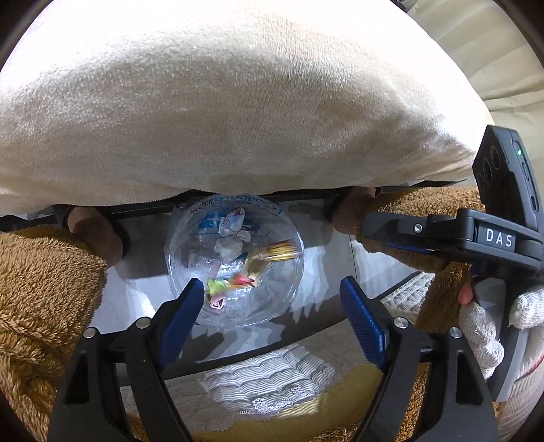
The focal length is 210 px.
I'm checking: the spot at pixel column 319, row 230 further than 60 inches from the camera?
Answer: No
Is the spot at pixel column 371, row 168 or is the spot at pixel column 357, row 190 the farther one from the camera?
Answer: The spot at pixel column 357, row 190
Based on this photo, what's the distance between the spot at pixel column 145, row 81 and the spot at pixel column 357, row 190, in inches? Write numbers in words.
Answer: Nineteen inches
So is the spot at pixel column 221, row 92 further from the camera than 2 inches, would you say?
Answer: Yes
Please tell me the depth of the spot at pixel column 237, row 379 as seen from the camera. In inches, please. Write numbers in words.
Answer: Eleven inches
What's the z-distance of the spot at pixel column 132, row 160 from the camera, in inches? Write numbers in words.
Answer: Four inches
